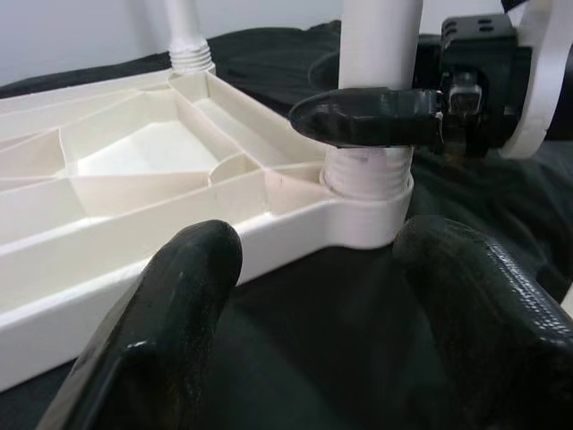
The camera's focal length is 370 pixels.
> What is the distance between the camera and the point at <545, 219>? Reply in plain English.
Depth: 22.4 cm.
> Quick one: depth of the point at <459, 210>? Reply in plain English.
The depth is 23.4 cm.
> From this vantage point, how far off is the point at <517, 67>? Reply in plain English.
13.7 cm, roughly.
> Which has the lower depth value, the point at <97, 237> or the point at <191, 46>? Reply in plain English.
Pretty sure it's the point at <97, 237>.
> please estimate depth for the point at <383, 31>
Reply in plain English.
Approximately 15.5 cm.
